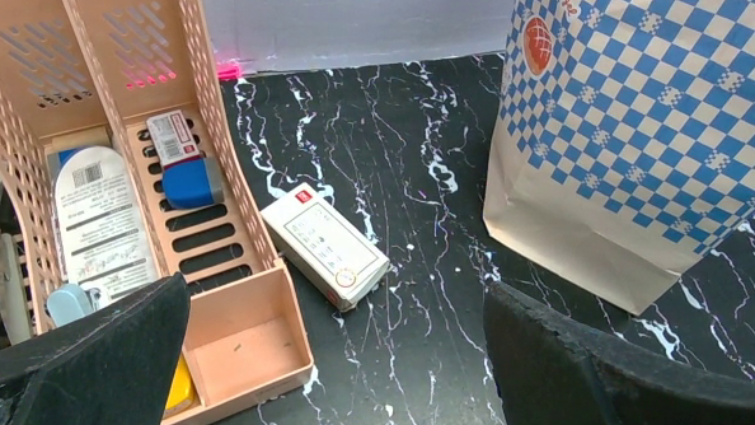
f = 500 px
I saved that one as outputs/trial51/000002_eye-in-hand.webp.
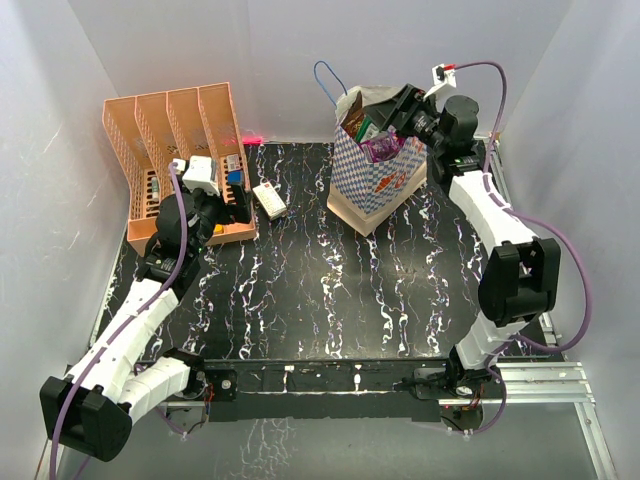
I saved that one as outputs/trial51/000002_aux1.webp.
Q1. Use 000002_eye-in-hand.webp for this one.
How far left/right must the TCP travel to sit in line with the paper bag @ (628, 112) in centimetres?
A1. 20.3cm right

